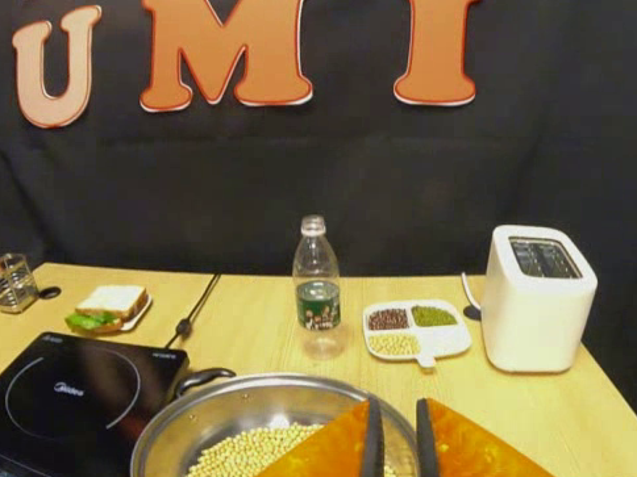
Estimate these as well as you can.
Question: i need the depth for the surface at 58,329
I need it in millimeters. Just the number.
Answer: 659

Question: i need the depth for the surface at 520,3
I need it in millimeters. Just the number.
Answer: 640

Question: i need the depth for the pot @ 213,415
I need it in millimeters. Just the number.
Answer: 417

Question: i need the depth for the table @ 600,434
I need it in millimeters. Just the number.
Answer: 360

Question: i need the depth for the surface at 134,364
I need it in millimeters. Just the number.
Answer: 501

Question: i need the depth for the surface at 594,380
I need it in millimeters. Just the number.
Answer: 451

